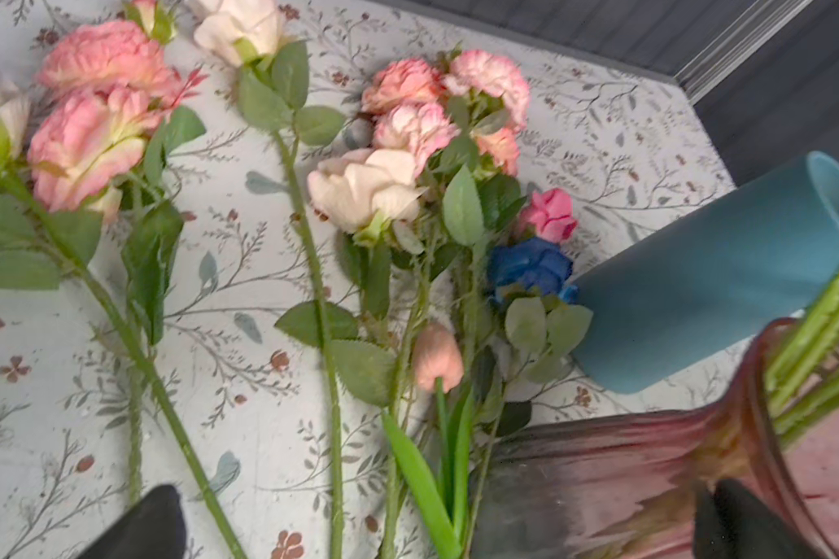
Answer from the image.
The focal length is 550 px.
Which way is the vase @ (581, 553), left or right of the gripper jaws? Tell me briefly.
Right, I think.
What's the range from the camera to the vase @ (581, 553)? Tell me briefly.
About 258 millimetres from the camera.
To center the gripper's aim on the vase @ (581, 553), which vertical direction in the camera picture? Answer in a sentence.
That's a move down.
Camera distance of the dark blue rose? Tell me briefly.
Looks like 386 millimetres.
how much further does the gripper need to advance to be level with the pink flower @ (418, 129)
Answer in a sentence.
That'd be 318 millimetres.
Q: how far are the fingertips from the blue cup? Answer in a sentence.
The fingertips are 301 millimetres from the blue cup.
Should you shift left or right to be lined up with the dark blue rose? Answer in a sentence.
Pretty sure it's right.
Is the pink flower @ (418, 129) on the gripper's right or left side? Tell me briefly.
Looks like left.
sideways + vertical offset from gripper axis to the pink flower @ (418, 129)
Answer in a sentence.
It's 17 millimetres to the left and 52 millimetres down.
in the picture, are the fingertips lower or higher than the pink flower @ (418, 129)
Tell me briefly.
The fingertips are lower in the picture.
